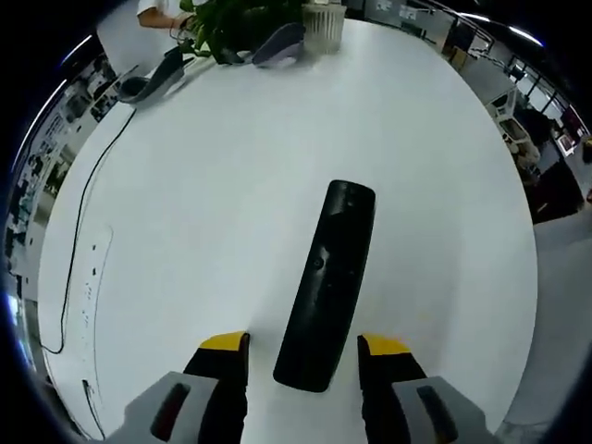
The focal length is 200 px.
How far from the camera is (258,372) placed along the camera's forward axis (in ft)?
0.396

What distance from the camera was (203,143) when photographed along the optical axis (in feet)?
0.613

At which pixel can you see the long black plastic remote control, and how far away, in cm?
[330,282], 12.3 cm

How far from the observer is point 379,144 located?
184 mm

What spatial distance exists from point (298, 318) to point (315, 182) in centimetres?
11.3

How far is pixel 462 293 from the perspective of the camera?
13.5 cm

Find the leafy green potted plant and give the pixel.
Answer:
(231, 23)

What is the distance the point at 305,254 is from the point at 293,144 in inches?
4.43

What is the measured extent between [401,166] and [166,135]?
1.018ft

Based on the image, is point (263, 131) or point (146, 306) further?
point (263, 131)

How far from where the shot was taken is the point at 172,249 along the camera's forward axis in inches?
5.89

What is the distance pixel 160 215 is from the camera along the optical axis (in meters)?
0.160

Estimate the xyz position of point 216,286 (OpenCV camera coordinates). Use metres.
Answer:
(-0.071, 0.039, 0.141)

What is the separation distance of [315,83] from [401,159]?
0.176 meters

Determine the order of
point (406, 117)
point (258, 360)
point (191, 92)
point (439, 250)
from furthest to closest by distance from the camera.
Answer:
point (191, 92), point (406, 117), point (439, 250), point (258, 360)

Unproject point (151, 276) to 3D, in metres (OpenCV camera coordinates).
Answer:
(-0.148, 0.037, 0.141)

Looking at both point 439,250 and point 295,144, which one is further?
point 295,144

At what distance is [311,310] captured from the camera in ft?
0.379

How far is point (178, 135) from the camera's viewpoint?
0.642 ft
